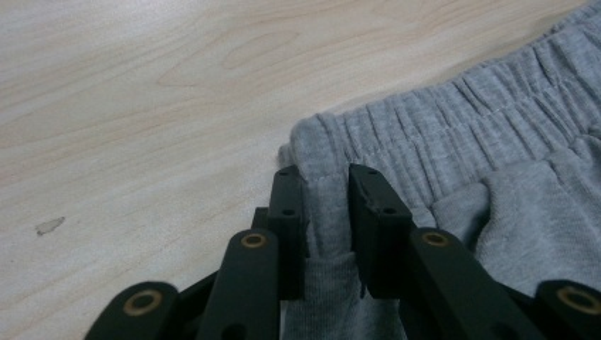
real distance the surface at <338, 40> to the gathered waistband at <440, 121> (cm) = 6.0
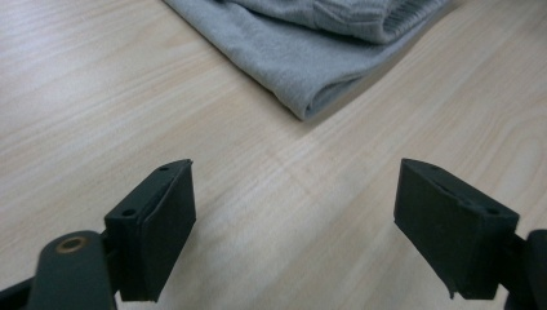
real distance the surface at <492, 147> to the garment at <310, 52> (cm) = 11.6
